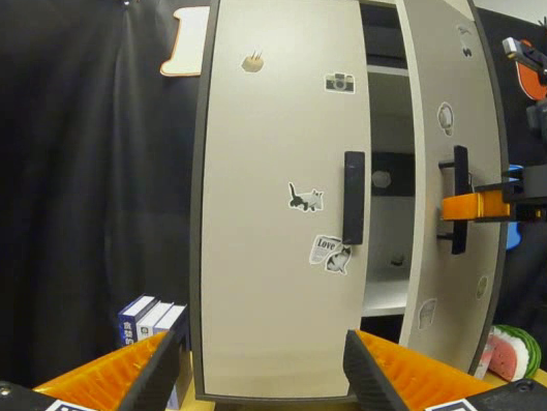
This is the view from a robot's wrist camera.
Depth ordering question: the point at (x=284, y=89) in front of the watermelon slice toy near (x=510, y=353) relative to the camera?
Yes
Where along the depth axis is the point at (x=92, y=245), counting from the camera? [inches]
32.6 inches
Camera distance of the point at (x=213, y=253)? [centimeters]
47.6 centimeters
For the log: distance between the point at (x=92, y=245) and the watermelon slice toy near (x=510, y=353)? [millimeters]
1183 millimeters
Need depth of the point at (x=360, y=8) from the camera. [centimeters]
50.3 centimeters
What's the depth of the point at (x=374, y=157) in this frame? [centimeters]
78.4 centimeters
